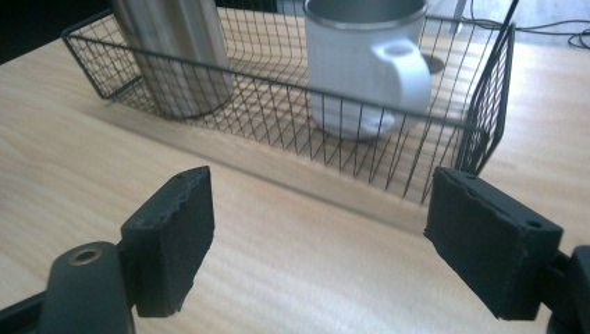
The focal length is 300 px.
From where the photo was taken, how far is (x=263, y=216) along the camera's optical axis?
8.72 inches

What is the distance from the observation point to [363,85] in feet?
0.679

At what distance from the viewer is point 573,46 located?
1.480 m

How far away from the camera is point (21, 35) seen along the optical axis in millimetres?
741

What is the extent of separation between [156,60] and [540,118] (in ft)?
1.118

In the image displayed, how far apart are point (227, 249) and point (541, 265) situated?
176mm

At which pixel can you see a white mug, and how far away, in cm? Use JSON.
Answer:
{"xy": [362, 63], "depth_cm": 19.8}

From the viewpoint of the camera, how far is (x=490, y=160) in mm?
238

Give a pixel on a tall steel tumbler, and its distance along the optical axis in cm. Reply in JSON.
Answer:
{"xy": [176, 48], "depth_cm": 26.1}

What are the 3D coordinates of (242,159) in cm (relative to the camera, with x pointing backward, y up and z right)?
(-26.2, 0.7, -4.4)

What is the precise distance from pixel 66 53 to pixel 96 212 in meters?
0.347

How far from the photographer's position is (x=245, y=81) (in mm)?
351

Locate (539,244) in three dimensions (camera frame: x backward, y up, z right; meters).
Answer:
(-0.062, -0.016, 0.051)

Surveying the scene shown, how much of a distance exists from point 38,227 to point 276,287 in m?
0.194

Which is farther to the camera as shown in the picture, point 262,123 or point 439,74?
point 439,74

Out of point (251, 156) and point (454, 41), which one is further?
point (454, 41)

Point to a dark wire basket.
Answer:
(479, 117)

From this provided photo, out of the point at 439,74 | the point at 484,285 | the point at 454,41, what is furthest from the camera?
the point at 454,41

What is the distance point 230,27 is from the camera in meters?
0.453

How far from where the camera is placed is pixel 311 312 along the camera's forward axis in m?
0.174
